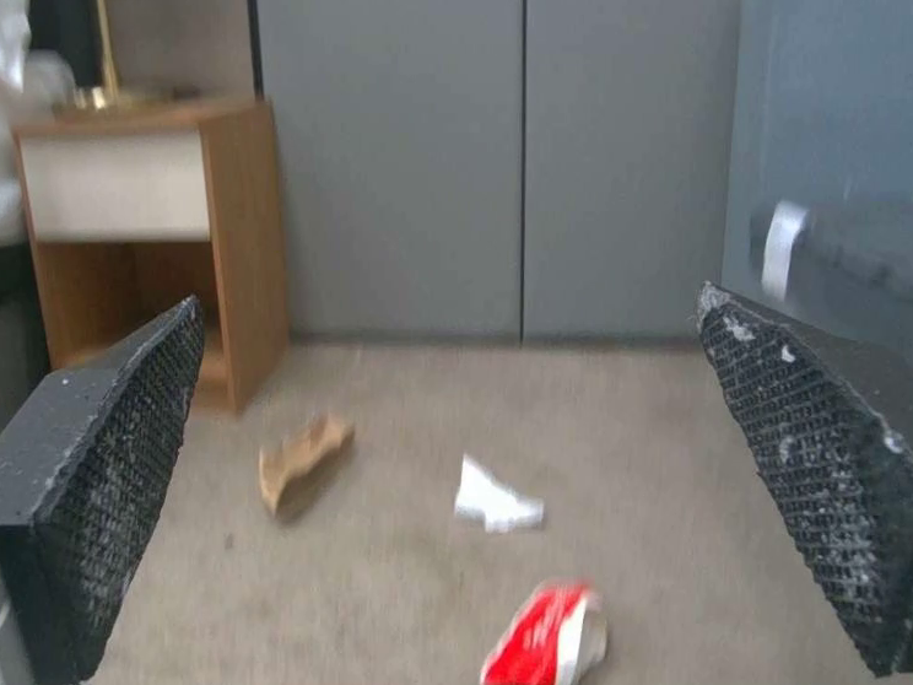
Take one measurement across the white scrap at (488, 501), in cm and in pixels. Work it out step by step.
True size ≈ 12.3 cm
Opposite edges: (459, 483), (532, 529)
Apparent size = √((532 - 459)² + (529 - 483)²) = 86 px
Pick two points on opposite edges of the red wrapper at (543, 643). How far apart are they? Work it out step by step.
True size ≈ 9.2 cm
Opposite edges: (511, 620), (583, 673)
Apparent size = √((583 - 511)² + (673 - 620)²) = 89 px
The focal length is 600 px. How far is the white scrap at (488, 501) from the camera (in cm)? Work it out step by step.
Distance from the camera = focal length × true size / apparent size = 600 × 12.3 / 86 = 85.8 cm
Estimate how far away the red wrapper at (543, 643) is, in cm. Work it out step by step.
Distance from the camera = focal length × true size / apparent size = 600 × 9.2 / 89 = 62.0 cm
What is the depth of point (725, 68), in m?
1.072
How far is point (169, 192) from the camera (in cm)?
105.6
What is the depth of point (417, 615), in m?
0.758
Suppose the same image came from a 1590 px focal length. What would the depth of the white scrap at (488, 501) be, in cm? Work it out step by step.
Distance from the camera = focal length × true size / apparent size = 1590 × 12.3 / 86 = 227.4 cm
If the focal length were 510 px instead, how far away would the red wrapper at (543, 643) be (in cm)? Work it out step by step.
Distance from the camera = focal length × true size / apparent size = 510 × 9.2 / 89 = 52.7 cm
